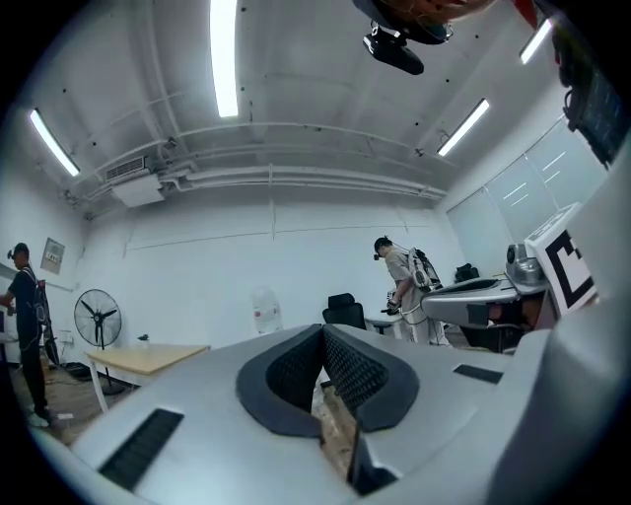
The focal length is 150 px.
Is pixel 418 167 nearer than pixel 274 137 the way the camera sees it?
No

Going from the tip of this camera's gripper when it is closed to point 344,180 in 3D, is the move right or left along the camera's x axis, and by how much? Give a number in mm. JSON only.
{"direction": "right", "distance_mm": 350}

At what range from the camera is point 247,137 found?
6.063 ft

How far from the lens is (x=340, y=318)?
167.7 cm

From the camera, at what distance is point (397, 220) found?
270.2 cm

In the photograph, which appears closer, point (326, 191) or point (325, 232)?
point (325, 232)

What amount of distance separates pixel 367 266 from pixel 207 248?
224.0 cm

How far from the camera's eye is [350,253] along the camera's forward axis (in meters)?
2.162

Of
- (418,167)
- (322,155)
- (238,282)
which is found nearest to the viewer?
(238,282)

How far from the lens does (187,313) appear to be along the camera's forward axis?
135.6 centimetres

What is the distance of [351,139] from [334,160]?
50.6 cm

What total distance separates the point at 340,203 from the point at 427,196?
6.812 ft

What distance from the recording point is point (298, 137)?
2.149 m

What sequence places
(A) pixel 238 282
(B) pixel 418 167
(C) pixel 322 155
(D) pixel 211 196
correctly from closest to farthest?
1. (A) pixel 238 282
2. (D) pixel 211 196
3. (C) pixel 322 155
4. (B) pixel 418 167

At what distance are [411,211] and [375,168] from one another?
1.238 meters

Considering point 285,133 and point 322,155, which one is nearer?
point 285,133

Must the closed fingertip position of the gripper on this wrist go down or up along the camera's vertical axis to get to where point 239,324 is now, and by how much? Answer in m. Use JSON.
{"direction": "down", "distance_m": 0.763}

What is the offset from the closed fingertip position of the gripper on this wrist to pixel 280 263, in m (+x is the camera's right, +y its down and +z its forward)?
(-0.518, 0.090, 1.754)

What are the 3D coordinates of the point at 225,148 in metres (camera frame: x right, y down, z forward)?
(-1.285, -1.411, 1.574)

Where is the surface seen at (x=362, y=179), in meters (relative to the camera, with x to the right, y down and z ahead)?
(0.653, -1.152, 2.151)

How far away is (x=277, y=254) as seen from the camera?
74.71 inches

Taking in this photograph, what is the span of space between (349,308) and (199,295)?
183.7 cm

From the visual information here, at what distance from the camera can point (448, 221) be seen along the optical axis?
114.56 inches

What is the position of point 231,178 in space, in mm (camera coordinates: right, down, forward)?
(-1151, -964, 1643)

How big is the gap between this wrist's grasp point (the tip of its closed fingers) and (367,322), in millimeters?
2014

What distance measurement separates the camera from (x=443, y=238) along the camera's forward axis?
115.85 inches

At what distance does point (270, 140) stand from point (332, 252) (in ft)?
6.882
